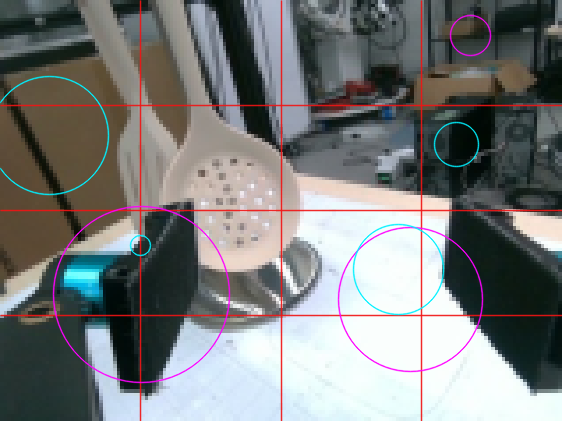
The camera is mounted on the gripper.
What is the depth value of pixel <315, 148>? Depth: 266.1 centimeters.
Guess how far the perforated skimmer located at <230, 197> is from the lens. That's 29.3 centimeters.
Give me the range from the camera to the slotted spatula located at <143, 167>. Close to 30.0 centimeters.
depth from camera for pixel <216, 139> Depth: 28.4 centimeters.
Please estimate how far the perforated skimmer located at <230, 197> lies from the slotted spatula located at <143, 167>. About 7.5 centimeters, straight-line.
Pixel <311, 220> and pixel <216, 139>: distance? I get 21.7 centimeters.
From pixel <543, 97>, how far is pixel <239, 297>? Straight line: 283.2 centimeters.
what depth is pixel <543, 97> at It's 244.4 centimeters away.
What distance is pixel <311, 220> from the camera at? I'd say 47.2 centimeters.
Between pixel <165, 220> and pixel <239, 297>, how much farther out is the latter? My estimate is 27.1 centimeters.
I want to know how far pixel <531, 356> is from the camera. About 6.9 centimeters.
